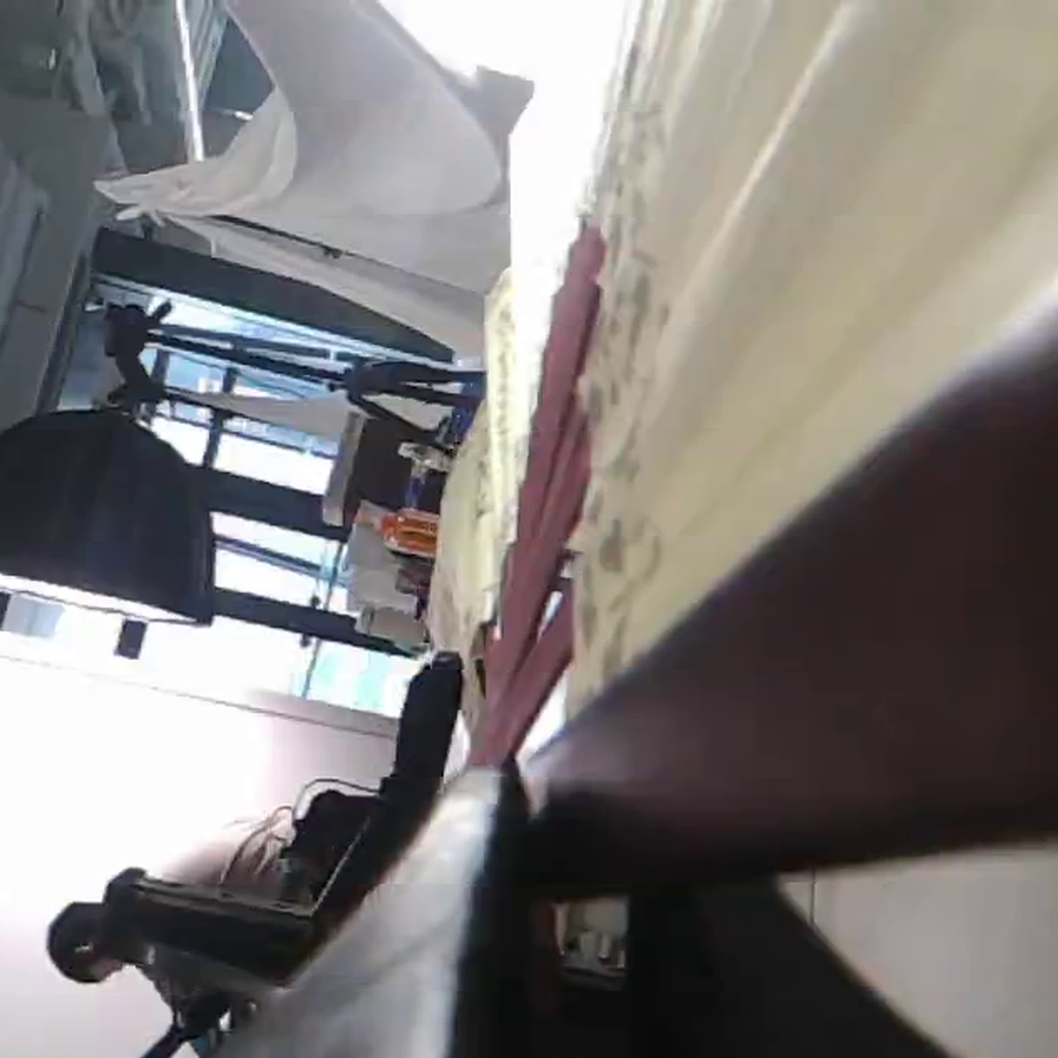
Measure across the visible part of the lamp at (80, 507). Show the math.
Actual size ~ 47.4 cm
Edge pixels: (62, 602), (100, 410)
Size in the image = sqrt((100 - 62)**2 + (602 - 410)**2) = 196 px
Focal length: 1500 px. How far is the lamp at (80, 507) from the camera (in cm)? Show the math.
Distance from the camera = focal length * actual size / size in the image = 1500 * 47.4 / 196 = 362.8 cm
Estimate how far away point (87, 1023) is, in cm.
359.0
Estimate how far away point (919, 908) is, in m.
0.77
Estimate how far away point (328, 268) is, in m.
2.97
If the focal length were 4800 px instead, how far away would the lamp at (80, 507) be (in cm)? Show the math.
Distance from the camera = focal length * actual size / size in the image = 4800 * 47.4 / 196 = 1160.8 cm
